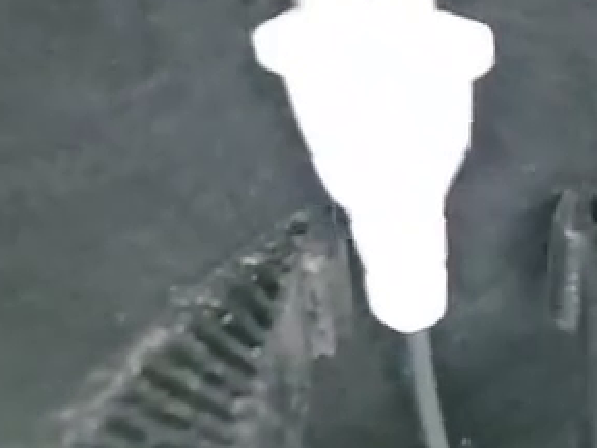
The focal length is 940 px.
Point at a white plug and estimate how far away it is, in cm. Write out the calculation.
Location: (380, 94)
Endpoints: (300, 130), (494, 41)
Apparent size = sqrt((494 - 300)^2 + (130 - 41)^2) = 213 px
Real size: about 2.5 cm
Depth = focal length * real size / apparent size = 940 * 2.5 / 213 = 11.0 cm
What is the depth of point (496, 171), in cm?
11.7
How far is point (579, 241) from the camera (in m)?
0.11
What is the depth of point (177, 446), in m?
0.09
